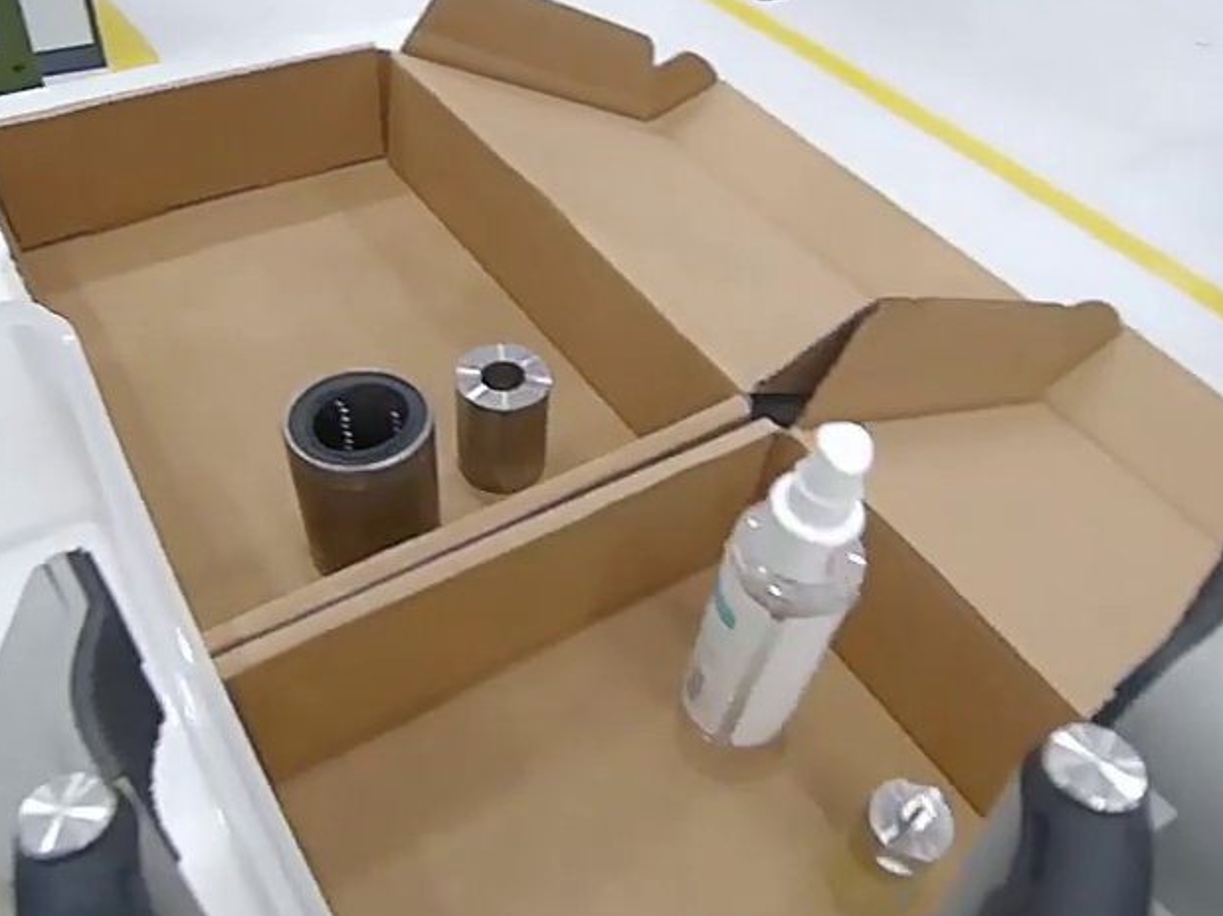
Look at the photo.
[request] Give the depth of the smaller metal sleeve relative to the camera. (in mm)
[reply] 372 millimetres
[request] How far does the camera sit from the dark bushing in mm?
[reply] 317 millimetres
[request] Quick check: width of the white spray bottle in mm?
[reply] 40 millimetres
